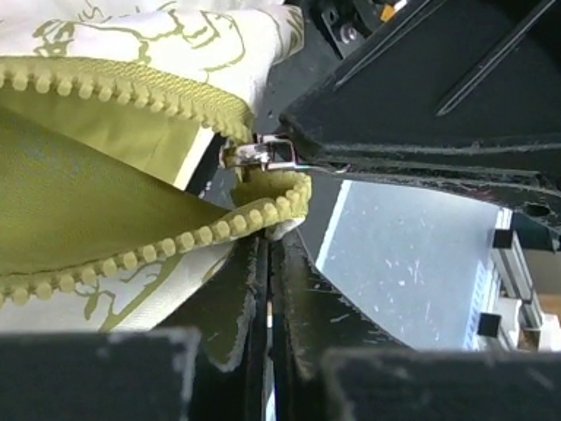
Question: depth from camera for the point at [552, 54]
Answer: In this image, the depth of the point at [552, 54] is roughly 0.144 metres.

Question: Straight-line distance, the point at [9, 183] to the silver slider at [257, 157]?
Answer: The direct distance between the point at [9, 183] and the silver slider at [257, 157] works out to 0.069 metres.

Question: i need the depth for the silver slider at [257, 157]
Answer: The silver slider at [257, 157] lies at roughly 0.132 metres from the camera.

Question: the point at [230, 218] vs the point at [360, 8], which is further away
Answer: Of the point at [230, 218] and the point at [360, 8], the more distant from the viewpoint is the point at [360, 8].

